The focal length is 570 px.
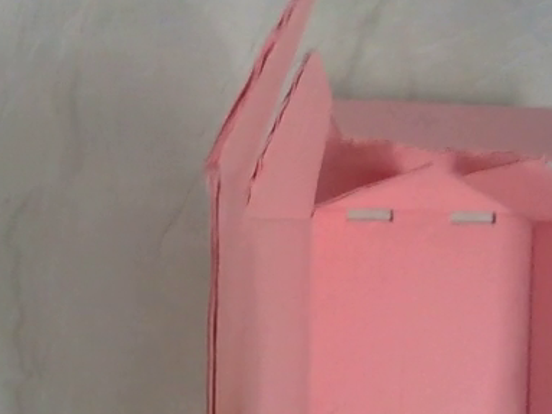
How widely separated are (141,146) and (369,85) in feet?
0.32

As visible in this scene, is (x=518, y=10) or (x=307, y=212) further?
(x=518, y=10)

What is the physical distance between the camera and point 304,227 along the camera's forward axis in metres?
0.23

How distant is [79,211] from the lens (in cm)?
22.4

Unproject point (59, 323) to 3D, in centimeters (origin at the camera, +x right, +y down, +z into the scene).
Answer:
(-8.8, 4.8, 22.2)

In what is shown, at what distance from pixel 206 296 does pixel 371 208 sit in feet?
0.25

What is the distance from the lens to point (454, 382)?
24.3 cm

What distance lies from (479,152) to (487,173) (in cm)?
2.3

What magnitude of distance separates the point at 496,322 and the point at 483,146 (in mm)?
83

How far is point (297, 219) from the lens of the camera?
0.22 meters

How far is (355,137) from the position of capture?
211mm

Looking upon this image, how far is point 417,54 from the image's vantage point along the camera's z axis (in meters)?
0.25

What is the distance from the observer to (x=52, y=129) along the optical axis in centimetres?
22.4

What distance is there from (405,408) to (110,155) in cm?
16.2

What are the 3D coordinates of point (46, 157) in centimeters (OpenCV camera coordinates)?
(-9.3, -2.0, 22.3)

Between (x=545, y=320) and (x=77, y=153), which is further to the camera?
(x=545, y=320)

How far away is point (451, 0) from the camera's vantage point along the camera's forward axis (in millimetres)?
251

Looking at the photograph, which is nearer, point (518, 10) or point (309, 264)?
point (309, 264)

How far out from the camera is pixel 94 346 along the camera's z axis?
224mm

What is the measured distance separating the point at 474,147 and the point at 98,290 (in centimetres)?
15.3

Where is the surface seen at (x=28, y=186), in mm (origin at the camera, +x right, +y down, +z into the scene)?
(-100, -8, 222)
